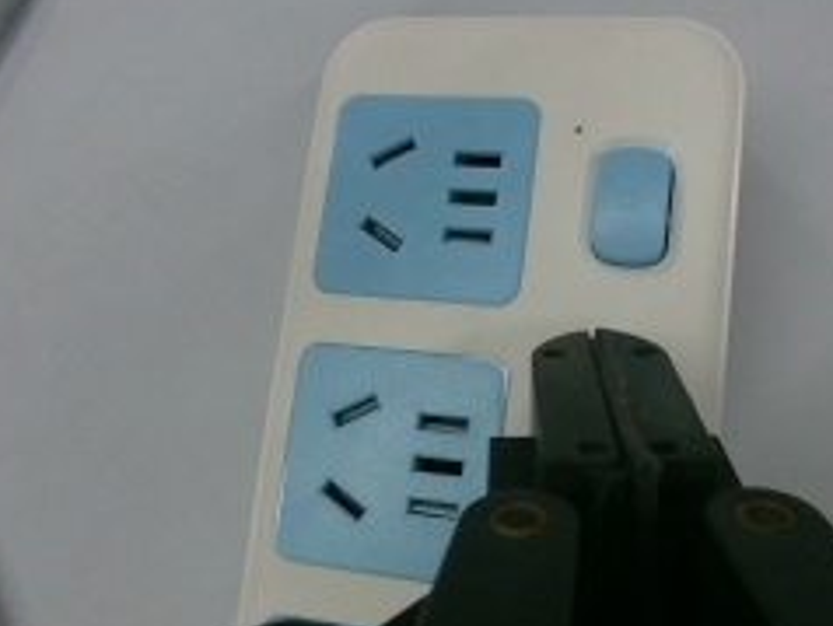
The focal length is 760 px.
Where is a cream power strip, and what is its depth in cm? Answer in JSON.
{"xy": [666, 82], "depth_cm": 11.6}
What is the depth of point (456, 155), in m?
0.120
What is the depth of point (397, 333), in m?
0.117
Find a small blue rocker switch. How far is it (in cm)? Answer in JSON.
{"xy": [631, 208], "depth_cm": 11.3}
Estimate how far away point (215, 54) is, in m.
0.168
